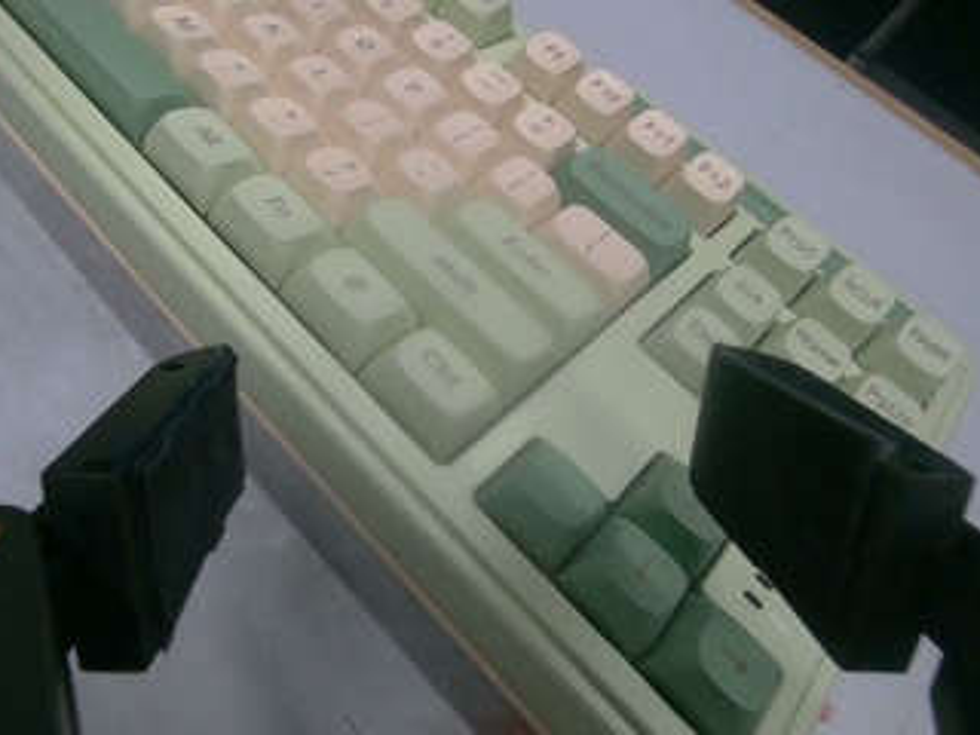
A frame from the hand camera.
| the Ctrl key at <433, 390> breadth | 0.8 inches |
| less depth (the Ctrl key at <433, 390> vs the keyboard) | the Ctrl key |
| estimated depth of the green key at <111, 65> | 5.7 inches |
